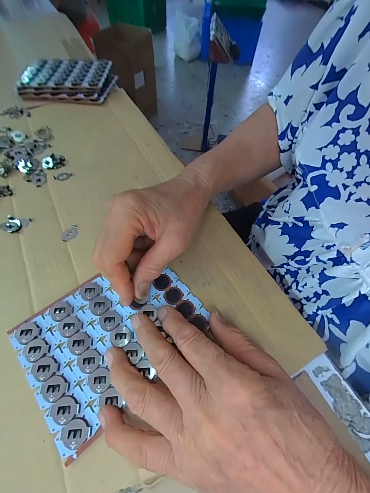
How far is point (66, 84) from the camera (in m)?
0.391
